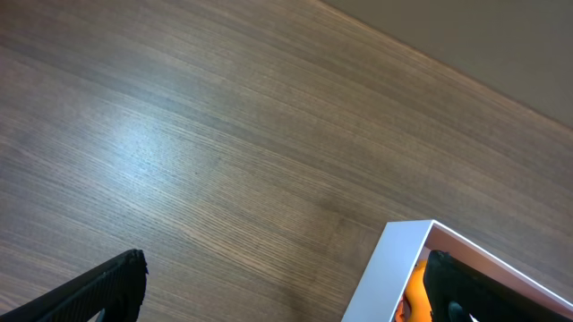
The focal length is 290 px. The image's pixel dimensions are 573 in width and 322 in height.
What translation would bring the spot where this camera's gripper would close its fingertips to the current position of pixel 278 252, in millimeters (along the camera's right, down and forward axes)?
(-8, 73, 244)

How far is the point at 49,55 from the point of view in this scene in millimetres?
356

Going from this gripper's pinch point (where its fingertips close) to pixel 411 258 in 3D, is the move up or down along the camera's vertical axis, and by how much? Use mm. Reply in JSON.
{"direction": "down", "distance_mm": 57}

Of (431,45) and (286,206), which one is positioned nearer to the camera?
(286,206)

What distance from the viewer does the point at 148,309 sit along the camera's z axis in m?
0.30

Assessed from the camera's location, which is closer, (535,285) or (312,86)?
(535,285)

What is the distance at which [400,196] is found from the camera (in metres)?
0.38

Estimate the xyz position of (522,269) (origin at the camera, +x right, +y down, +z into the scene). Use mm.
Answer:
(312, 143, 381)

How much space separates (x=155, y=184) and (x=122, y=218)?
1.98 inches

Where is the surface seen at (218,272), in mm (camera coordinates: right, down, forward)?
(-77, 124, 324)

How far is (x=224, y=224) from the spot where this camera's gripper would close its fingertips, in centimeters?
25.6

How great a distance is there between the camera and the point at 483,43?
0.39 m

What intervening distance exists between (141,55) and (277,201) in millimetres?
258

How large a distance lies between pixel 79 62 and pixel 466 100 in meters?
0.54

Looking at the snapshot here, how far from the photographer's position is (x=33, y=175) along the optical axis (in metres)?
0.32

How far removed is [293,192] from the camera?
1.181 ft

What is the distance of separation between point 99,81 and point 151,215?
0.591 feet

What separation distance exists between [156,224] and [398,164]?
0.31m

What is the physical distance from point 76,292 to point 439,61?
50.6 centimetres

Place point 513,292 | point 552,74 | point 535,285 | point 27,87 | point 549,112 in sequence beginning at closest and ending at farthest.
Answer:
1. point 513,292
2. point 535,285
3. point 27,87
4. point 552,74
5. point 549,112

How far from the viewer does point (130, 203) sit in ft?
1.07

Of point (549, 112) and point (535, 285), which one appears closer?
point (535, 285)

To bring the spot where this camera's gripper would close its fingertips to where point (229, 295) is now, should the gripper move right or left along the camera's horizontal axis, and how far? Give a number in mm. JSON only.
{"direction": "left", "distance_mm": 62}

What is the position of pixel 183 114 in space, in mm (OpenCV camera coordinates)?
(-129, -60, 363)

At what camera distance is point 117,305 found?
8.2cm

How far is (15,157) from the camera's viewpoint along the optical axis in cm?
32.1

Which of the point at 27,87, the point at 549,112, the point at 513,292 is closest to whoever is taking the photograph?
the point at 513,292
